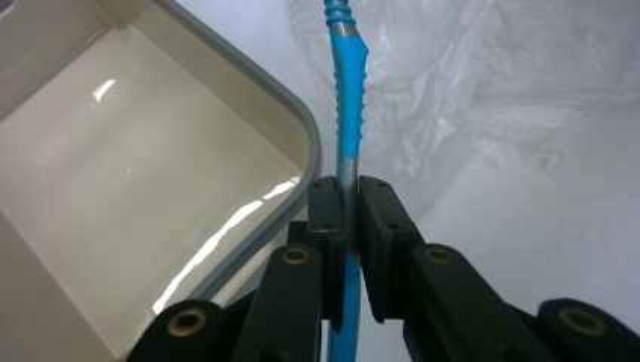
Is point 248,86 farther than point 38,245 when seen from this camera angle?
No

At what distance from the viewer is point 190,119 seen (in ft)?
0.832

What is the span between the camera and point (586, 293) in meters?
0.203

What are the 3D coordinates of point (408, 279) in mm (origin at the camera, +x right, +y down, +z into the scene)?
(19, 22, 72)

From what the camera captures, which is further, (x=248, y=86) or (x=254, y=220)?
(x=254, y=220)

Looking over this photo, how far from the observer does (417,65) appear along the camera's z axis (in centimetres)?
25.6

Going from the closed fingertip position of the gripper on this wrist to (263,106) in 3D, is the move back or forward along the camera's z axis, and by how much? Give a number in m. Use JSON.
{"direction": "forward", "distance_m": 0.079}

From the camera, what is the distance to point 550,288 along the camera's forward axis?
8.11 inches

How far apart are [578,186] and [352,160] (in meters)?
0.216

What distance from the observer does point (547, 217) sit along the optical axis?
0.717ft

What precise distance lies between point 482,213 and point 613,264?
84 millimetres

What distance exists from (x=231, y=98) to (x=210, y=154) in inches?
1.75

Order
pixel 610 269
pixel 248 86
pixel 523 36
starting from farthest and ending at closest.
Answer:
1. pixel 523 36
2. pixel 610 269
3. pixel 248 86

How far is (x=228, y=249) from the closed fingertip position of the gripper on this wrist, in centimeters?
13.7

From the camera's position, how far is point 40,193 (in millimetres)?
248

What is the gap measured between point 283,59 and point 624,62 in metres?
0.260

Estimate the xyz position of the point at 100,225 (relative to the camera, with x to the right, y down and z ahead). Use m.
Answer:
(-0.159, 0.032, 0.236)

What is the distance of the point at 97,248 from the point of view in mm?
232

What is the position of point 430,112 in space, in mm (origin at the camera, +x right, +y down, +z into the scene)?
(83, -52, 246)

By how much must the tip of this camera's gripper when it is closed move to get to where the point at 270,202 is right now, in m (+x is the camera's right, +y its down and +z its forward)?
(-0.044, 0.008, 0.117)

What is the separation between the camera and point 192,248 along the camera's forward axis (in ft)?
0.741

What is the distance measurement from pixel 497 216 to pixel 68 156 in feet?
1.054

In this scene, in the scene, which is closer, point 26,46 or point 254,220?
point 254,220

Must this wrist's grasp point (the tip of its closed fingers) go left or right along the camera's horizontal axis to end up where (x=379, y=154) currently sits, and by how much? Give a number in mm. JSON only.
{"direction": "right", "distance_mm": 34}

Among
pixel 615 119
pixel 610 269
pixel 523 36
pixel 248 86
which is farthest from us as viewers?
pixel 523 36

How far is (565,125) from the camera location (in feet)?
0.770

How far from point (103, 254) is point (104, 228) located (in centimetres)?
1.8
